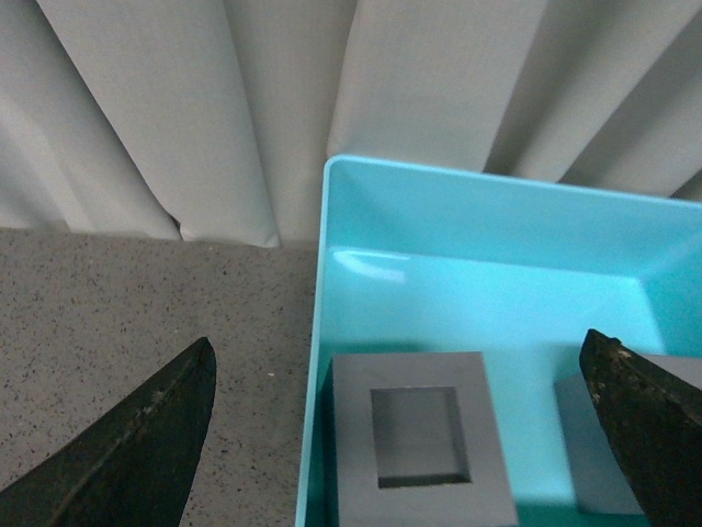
jaw tip to the blue box at pixel x=442, y=260 distance - 30cm
